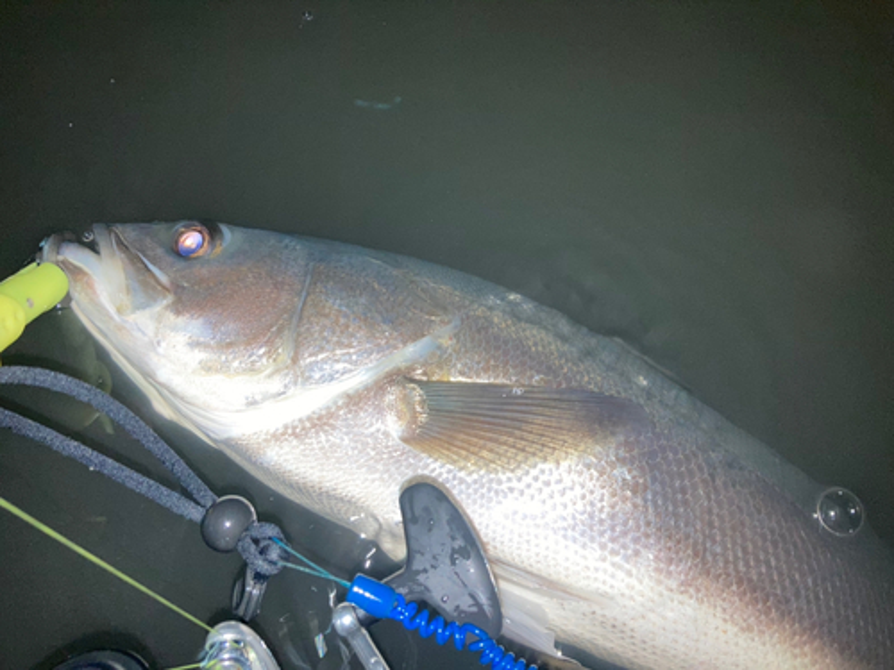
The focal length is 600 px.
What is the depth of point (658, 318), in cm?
28.7
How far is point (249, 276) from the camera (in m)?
0.196
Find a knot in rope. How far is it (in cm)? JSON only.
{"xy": [263, 549], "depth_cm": 19.2}
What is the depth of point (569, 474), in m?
0.187
